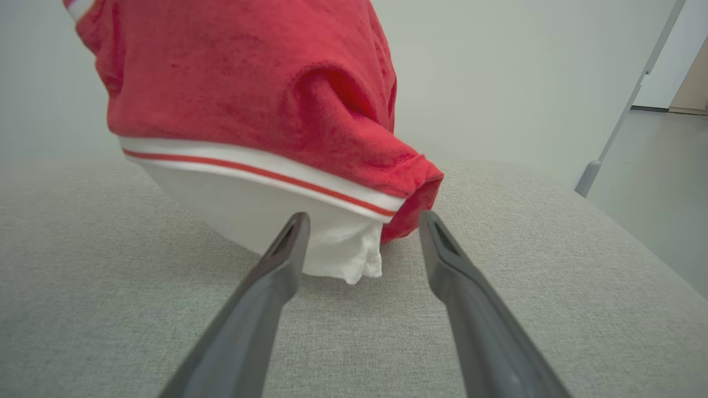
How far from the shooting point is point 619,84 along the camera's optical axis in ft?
2.235

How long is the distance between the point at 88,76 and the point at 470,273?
97.4cm

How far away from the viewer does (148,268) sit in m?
0.236

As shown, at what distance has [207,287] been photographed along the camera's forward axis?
0.734 feet

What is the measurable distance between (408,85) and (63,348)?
2.384 feet

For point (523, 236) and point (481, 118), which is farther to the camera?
point (481, 118)

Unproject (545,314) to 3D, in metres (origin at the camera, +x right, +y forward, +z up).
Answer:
(0.155, 0.217, -0.094)

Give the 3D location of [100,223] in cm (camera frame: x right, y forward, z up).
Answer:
(-27.2, 28.4, -2.6)

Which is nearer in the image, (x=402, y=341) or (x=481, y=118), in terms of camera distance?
(x=402, y=341)

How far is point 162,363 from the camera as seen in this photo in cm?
17.7

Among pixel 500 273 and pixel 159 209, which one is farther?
pixel 159 209

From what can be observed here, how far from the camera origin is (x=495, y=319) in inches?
2.50

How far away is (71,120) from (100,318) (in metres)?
0.846

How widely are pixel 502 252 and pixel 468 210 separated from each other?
0.071 m

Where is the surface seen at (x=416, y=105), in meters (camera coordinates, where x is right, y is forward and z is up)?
(0.165, 0.714, 0.245)

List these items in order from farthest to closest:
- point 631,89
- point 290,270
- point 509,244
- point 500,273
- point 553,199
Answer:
point 631,89
point 553,199
point 509,244
point 500,273
point 290,270

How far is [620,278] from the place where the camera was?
253 millimetres

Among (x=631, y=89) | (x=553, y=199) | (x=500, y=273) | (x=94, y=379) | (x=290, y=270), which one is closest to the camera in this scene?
(x=290, y=270)

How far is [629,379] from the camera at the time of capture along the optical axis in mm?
178

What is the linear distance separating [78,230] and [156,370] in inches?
8.00

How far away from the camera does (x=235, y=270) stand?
23.7cm

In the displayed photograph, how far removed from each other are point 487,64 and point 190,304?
0.759 metres

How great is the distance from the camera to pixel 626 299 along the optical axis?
23.3cm
